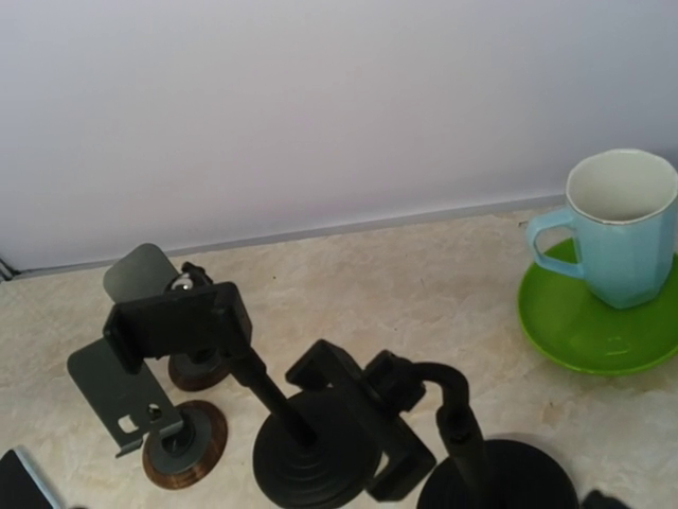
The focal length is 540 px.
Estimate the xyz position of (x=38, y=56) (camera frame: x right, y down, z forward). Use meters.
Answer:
(-0.356, -0.239, 0.581)

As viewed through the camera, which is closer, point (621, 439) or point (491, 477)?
point (491, 477)

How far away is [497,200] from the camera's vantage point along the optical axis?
59.3 cm

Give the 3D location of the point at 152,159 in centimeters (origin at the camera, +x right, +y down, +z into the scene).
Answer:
(-23.2, -12.2, 66.5)

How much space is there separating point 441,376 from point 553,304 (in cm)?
26.1

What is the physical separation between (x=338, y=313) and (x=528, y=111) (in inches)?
10.84

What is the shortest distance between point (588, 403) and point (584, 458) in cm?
4.5

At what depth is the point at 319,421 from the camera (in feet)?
1.433

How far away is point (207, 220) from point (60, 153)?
227 millimetres

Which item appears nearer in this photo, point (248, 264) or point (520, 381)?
point (520, 381)

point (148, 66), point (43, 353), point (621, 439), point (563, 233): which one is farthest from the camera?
point (43, 353)

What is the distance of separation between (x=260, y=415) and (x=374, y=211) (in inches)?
11.12

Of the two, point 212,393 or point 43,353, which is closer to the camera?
point 212,393

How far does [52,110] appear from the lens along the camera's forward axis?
0.639m

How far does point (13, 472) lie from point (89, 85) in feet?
1.501

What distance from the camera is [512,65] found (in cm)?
47.4

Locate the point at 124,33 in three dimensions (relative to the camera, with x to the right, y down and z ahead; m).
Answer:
(-0.226, -0.239, 0.537)

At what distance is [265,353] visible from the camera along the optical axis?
0.541m

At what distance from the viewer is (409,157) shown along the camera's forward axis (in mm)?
578

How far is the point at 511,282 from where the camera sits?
48.7 centimetres

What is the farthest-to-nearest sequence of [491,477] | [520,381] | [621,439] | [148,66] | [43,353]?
1. [43,353]
2. [148,66]
3. [520,381]
4. [621,439]
5. [491,477]

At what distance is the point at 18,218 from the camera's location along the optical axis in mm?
830

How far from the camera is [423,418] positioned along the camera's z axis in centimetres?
42.4
